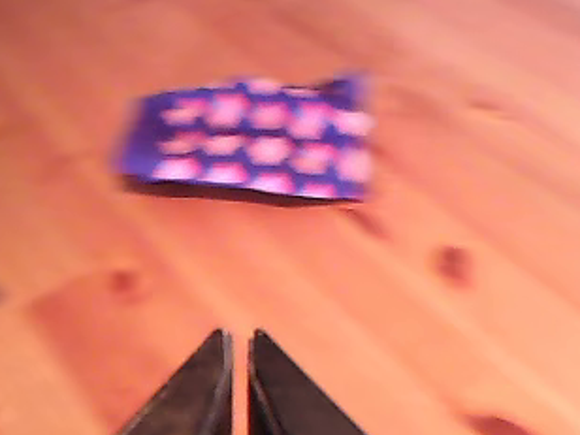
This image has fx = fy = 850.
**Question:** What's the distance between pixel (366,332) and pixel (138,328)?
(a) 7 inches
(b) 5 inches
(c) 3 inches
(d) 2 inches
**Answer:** b

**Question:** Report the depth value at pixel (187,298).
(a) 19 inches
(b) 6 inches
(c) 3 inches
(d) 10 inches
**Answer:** a

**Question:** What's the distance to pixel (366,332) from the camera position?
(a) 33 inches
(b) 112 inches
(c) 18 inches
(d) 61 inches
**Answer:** c

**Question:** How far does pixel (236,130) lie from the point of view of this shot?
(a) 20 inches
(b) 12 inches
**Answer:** a

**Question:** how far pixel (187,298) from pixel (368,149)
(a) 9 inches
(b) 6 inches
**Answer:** b

